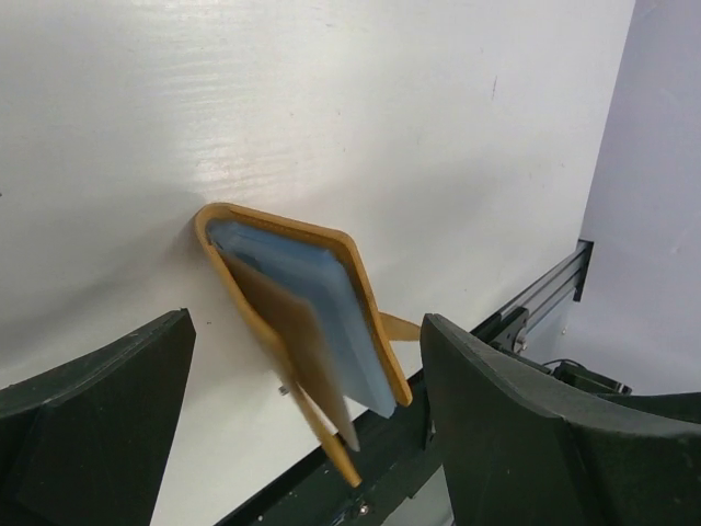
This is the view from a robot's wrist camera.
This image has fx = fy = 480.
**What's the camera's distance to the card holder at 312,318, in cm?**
Approximately 16.8 cm.

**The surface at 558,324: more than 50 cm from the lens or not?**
yes

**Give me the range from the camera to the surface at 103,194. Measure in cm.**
It's 15.6 cm away.

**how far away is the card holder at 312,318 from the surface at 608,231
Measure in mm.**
Looks like 605 mm.

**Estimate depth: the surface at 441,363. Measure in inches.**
The camera is 4.9 in from the surface at 441,363.

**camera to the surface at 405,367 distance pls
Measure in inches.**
Somewhere near 14.4 in.

